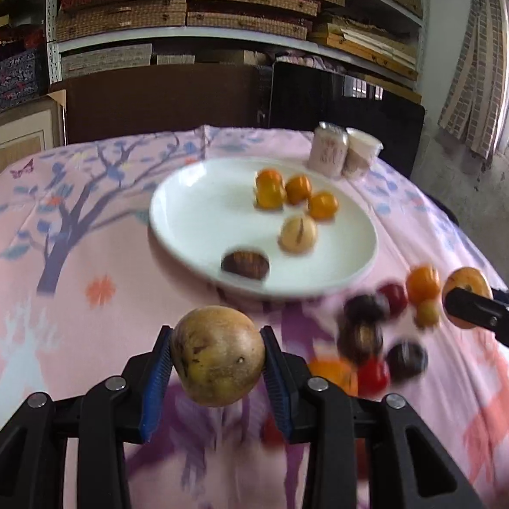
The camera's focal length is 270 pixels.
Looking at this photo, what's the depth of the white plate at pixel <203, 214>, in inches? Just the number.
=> 12.2
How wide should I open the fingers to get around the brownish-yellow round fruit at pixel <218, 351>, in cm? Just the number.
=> 3.5
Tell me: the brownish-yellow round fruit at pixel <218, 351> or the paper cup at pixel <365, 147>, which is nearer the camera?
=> brownish-yellow round fruit
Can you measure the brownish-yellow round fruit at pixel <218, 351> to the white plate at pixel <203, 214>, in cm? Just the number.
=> 23.9
